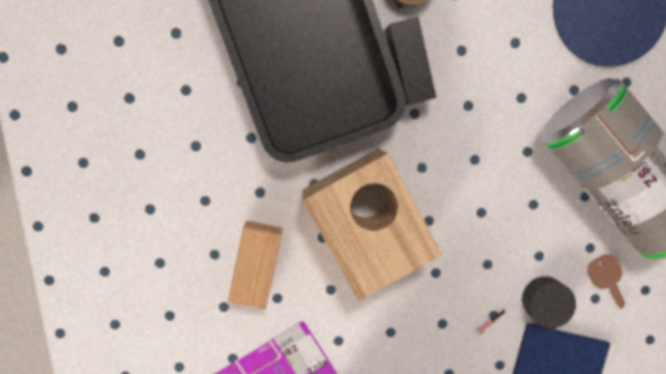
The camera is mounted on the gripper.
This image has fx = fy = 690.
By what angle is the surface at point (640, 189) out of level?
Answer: Approximately 23 deg
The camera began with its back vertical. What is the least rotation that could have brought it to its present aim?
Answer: Approximately 83 deg
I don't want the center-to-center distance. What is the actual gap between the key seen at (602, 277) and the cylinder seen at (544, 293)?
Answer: Approximately 0.021 m
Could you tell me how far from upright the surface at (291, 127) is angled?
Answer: Approximately 90 deg
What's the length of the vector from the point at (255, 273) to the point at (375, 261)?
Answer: Approximately 0.089 m
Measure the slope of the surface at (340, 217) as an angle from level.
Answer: Approximately 0 deg
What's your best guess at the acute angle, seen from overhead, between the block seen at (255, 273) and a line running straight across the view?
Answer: Approximately 78 deg
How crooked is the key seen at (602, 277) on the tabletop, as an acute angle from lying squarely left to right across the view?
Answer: Approximately 62 deg
